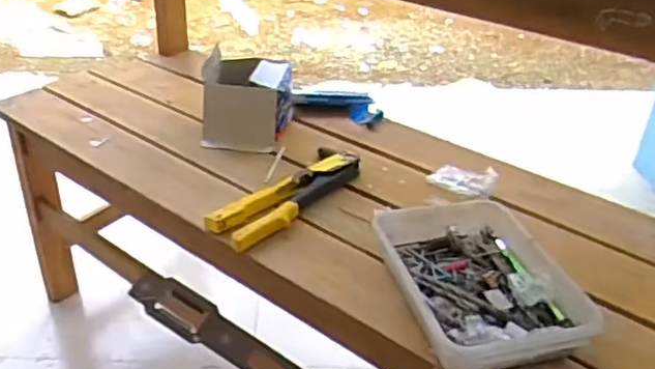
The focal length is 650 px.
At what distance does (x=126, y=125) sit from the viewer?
1051mm

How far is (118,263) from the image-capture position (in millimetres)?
1077

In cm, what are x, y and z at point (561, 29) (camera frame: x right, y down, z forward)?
(27.8, -18.5, 78.5)

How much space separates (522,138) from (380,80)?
691 mm

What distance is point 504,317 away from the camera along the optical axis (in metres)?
0.69

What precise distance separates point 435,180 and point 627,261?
257 millimetres

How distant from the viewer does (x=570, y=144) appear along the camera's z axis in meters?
2.02

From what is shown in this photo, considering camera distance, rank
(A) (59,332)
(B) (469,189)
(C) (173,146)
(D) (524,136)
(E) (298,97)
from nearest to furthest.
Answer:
1. (B) (469,189)
2. (C) (173,146)
3. (E) (298,97)
4. (A) (59,332)
5. (D) (524,136)

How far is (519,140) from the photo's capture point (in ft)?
6.99

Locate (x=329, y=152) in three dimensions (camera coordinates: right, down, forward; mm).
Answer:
(2, -48, 971)

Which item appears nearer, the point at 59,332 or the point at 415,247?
the point at 415,247

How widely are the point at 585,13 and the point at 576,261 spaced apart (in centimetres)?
29.3

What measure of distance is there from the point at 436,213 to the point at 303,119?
1.286 feet

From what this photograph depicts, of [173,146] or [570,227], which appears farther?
[173,146]

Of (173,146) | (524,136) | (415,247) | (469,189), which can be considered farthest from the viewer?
(524,136)

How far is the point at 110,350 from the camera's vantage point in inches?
49.02

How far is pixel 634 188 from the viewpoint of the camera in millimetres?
1747

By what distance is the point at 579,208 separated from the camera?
875mm

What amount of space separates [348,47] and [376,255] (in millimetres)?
2149

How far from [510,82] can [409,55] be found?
44.6 cm

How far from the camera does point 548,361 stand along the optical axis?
669mm

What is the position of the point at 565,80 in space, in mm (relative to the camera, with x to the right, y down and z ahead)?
(955, -421, 2659)

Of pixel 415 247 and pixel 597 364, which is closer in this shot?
pixel 597 364
